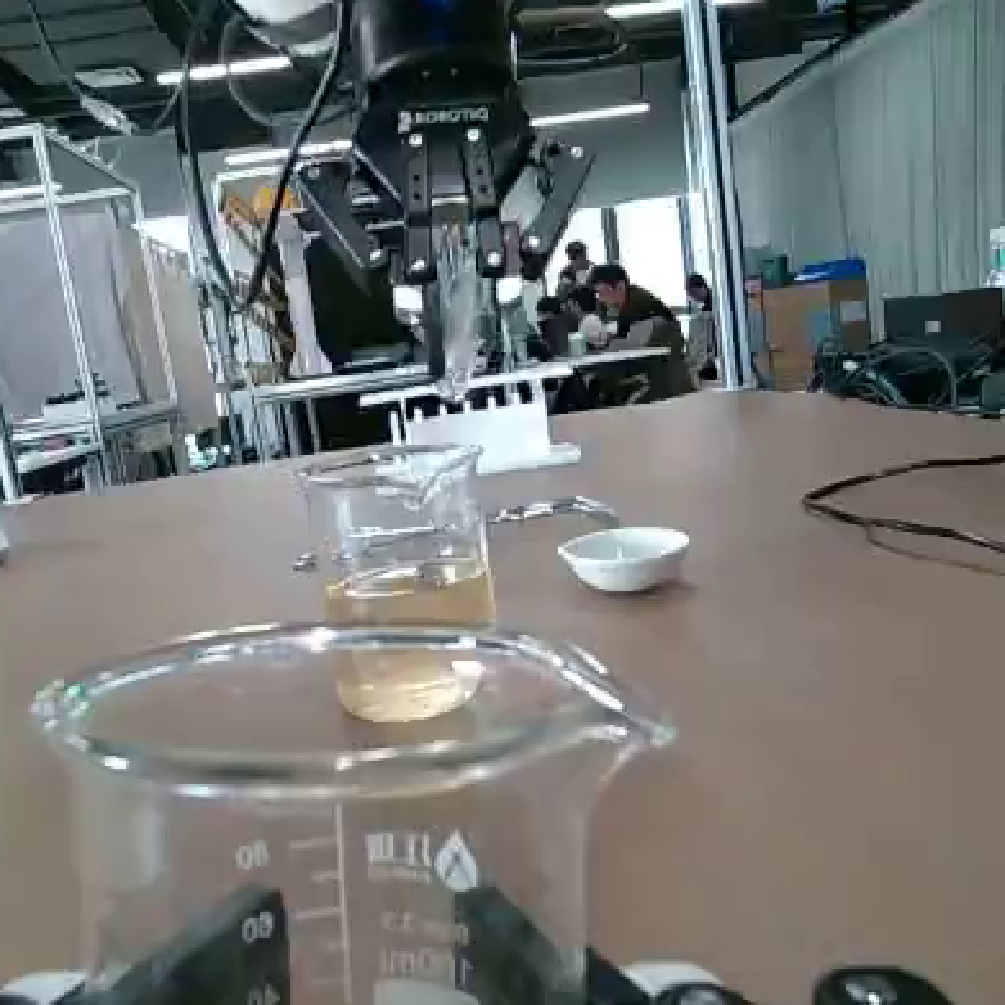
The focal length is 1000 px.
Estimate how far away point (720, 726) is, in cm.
34.6
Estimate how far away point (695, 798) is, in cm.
29.9
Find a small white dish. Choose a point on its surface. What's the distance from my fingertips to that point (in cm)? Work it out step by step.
Where the fingertips would meet: at (383, 890), depth ≈ 15.6 cm
Small white dish: at (620, 561), depth ≈ 50.2 cm
Forward = object depth - fingertip depth = 50.2 - 15.6 = 34.6 cm
Right of the fingertips ≈ 10.1 cm
Down from the fingertips ≈ -4.5 cm
Straight-line distance = sqrt(forward^2 + right^2 + down^2) = sqrt(34.6^2 + 10.1^2 + (-4.5)^2) = 36.3 cm
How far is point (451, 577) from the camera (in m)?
0.39
